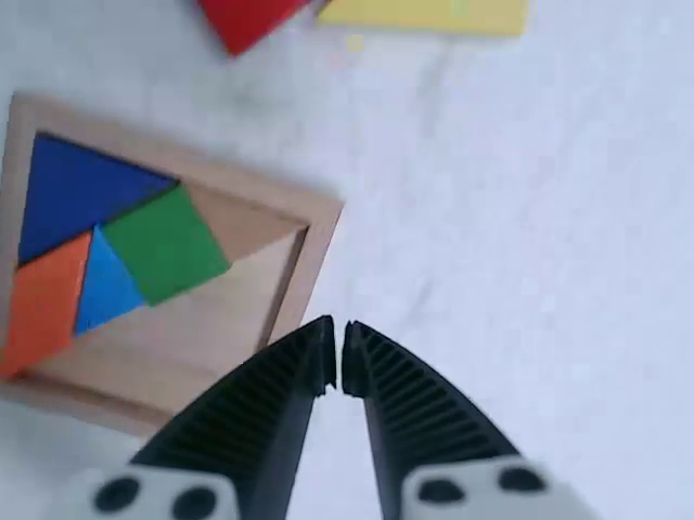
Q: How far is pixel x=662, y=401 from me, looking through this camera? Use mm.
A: 225
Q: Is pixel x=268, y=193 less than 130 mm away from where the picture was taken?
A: No
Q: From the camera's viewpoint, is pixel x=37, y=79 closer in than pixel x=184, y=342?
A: Yes
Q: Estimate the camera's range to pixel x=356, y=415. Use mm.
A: 224
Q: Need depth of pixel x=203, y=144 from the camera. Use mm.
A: 182
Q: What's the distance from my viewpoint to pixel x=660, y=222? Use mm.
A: 197
